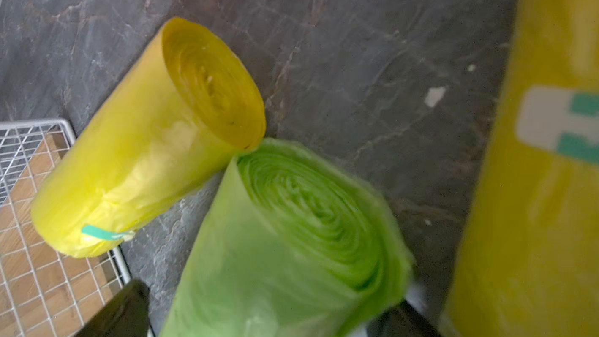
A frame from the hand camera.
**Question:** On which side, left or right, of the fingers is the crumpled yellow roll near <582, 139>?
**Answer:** right

